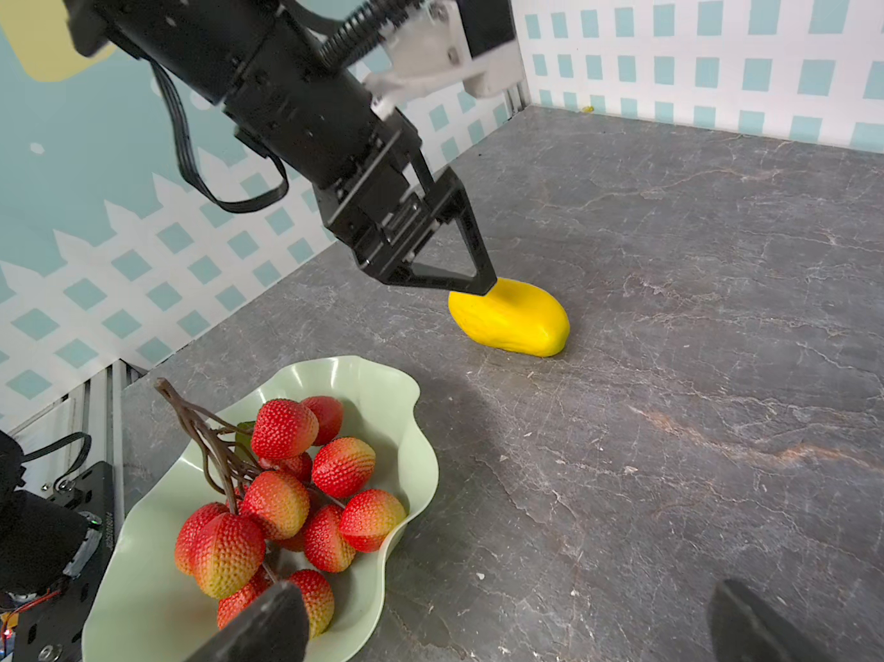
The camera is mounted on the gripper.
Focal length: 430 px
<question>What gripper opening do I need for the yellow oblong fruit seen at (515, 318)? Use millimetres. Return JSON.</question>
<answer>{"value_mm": 52}</answer>
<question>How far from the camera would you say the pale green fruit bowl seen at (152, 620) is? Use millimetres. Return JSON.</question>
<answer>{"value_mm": 264}</answer>
